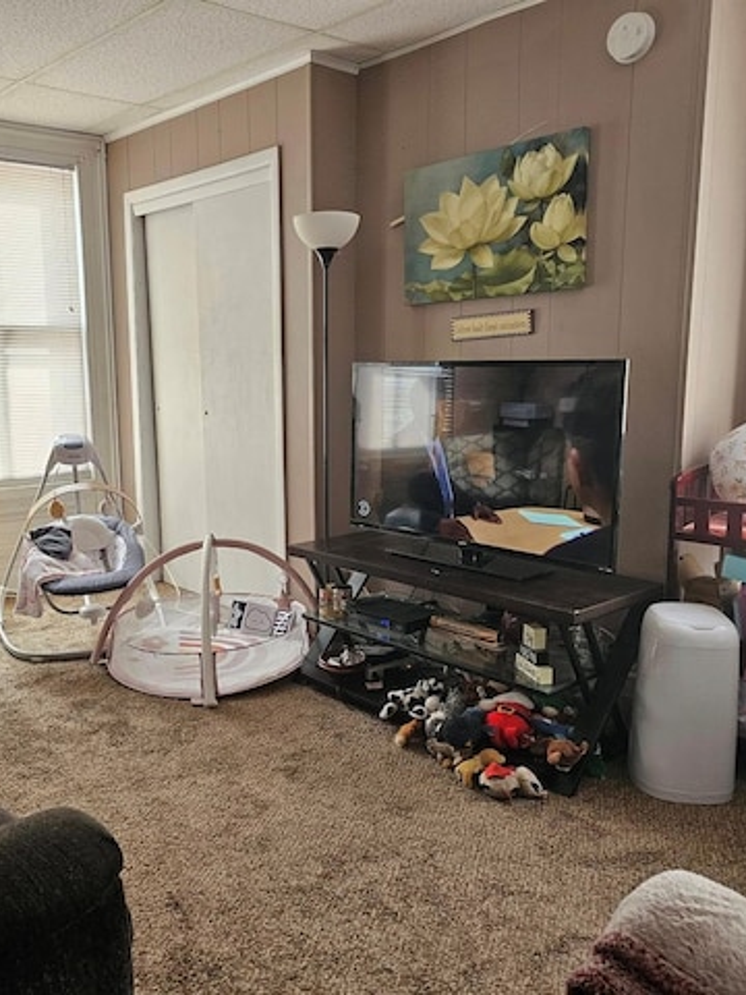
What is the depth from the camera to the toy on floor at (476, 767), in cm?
246.5
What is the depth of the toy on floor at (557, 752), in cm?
241.4
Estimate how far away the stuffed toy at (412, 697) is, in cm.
289.8
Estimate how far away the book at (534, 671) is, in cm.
250.5
